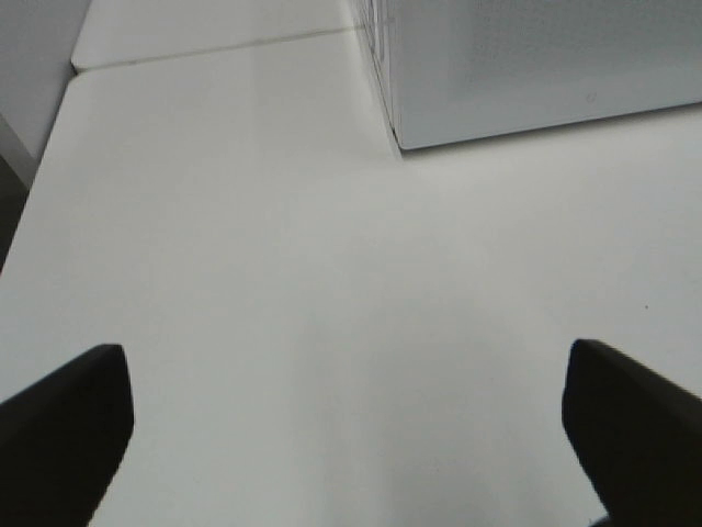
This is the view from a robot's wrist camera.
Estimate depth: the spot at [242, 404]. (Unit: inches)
approx. 14.9 inches
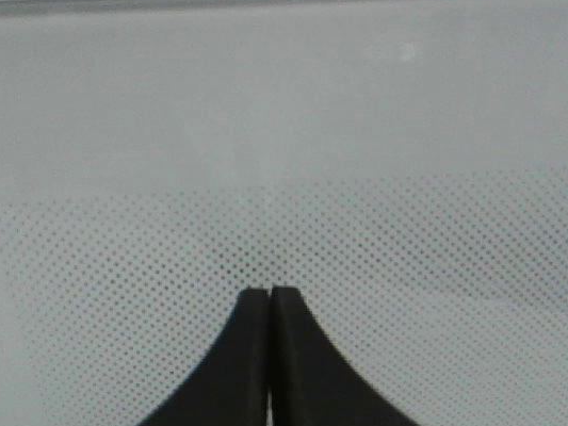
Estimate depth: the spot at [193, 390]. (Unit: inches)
approx. 3.1 inches
